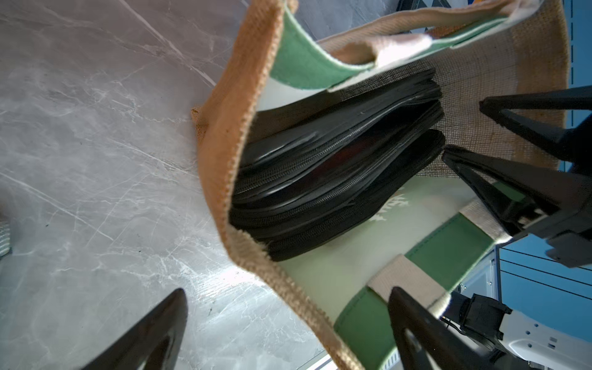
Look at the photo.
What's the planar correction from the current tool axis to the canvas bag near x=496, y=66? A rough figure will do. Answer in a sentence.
To center the canvas bag near x=496, y=66 on the tool axis, the gripper moves 21 cm to the right and 9 cm up.
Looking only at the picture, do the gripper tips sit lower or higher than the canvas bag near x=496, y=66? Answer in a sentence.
In the picture, the gripper tips appear lower than the canvas bag near x=496, y=66.
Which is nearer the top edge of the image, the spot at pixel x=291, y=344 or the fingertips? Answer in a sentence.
The fingertips are nearer the top of the image than the spot at pixel x=291, y=344.
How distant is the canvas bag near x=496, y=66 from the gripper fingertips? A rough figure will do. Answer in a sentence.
The separation between the fingertips and the canvas bag measures 28 cm.
